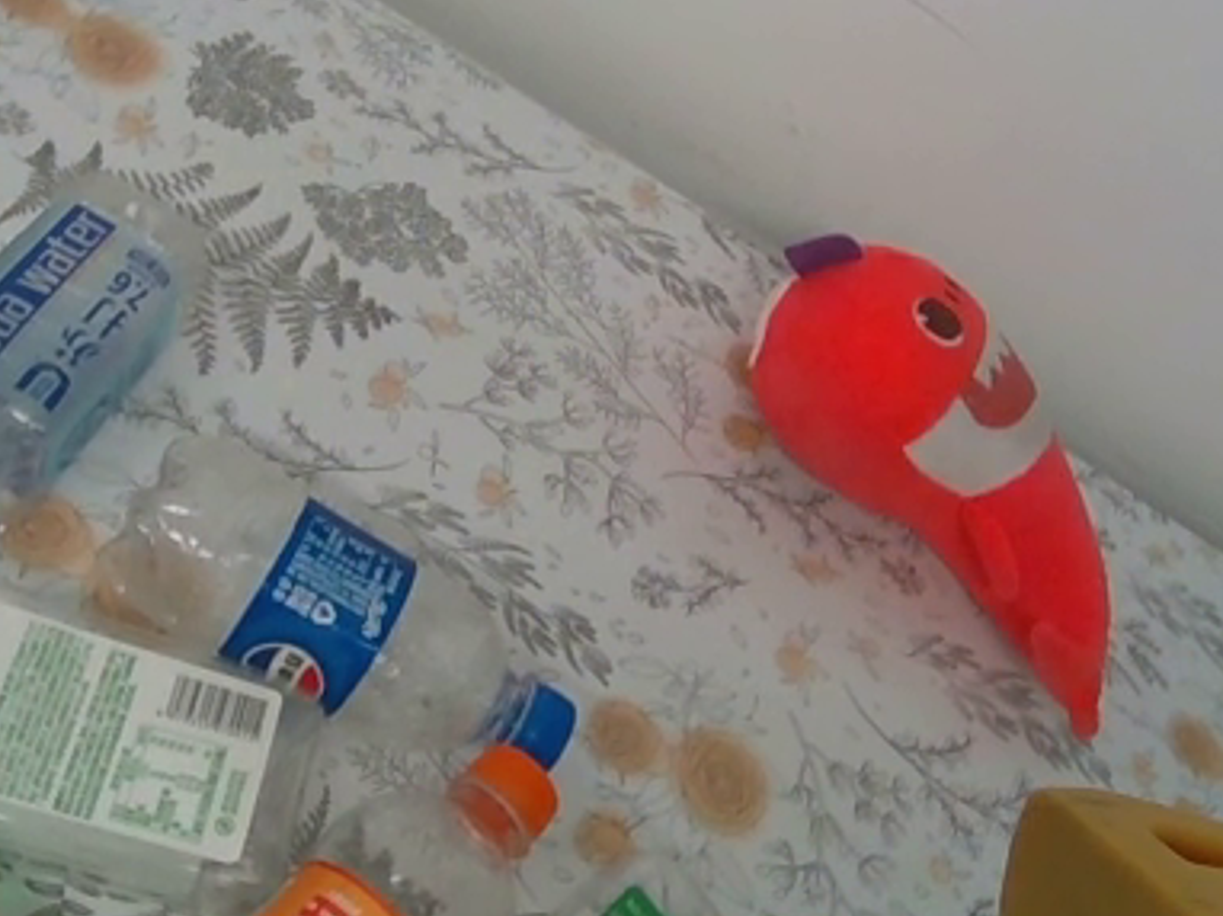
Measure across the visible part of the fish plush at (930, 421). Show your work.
Physical span: about 18.8 cm
Endpoints: (789, 284), (1110, 597)
Span in the image = sqrt((1110 - 789)^2 + (597 - 284)^2) = 448 px
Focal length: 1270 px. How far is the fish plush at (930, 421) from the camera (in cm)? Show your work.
Depth = focal length * physical span / span in the image = 1270 * 18.8 / 448 = 53.3 cm
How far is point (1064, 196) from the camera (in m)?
0.615
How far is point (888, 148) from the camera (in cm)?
63.2
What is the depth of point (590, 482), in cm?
51.4
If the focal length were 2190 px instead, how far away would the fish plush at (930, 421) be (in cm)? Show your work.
Depth = focal length * physical span / span in the image = 2190 * 18.8 / 448 = 91.9 cm
